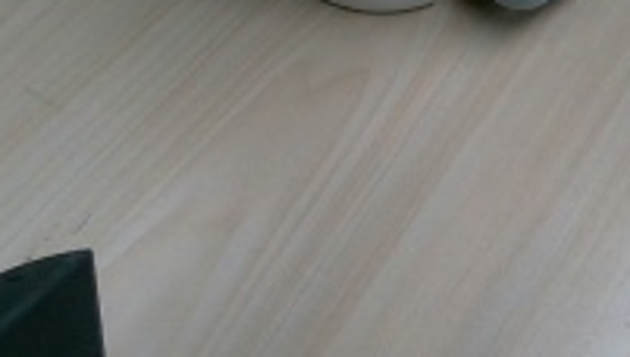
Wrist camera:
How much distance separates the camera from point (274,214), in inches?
9.0 in
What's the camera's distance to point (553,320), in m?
0.208 m
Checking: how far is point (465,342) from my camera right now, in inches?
8.1 in
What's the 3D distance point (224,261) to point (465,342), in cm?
8.1 cm
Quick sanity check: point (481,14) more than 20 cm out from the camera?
Yes
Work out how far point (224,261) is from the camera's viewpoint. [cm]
22.1 cm
